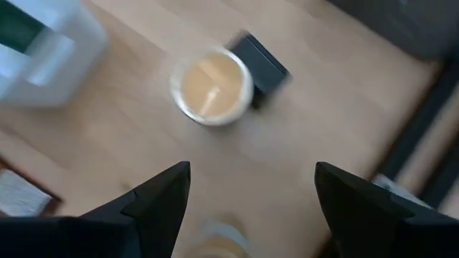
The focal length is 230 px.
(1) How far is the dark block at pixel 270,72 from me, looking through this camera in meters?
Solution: around 0.202 meters
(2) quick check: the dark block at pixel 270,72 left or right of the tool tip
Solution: right
